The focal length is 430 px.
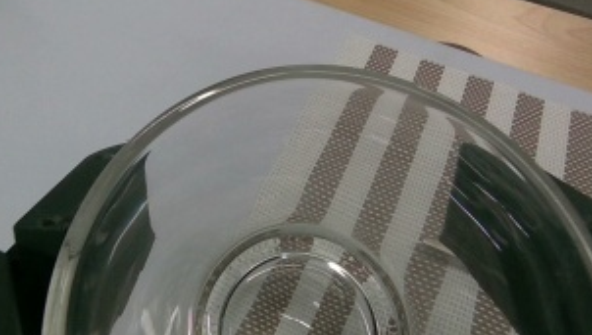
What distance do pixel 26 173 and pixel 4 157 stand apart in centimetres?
1.3

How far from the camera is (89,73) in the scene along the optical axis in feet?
0.614

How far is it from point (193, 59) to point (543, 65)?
0.187 m

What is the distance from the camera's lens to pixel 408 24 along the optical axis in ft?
0.814

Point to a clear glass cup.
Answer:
[340, 151]

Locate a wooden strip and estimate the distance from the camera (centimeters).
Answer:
[477,8], 25.7 centimeters

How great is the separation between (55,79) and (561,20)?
0.279 metres

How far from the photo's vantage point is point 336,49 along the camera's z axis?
0.204 meters

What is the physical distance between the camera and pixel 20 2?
207 mm

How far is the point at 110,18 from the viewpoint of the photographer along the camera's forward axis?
0.676ft

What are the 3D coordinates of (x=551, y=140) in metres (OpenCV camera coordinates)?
(0.106, -0.012, 0.184)

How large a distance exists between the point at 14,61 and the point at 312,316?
6.98 inches

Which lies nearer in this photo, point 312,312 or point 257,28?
point 312,312

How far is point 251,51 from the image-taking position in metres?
0.201

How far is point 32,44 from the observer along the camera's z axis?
194 millimetres

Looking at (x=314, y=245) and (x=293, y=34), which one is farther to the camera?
(x=293, y=34)

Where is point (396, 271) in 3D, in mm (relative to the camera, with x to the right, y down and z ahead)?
(27, 28, 119)

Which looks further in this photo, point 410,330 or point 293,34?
point 293,34

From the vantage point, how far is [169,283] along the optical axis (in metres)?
0.120
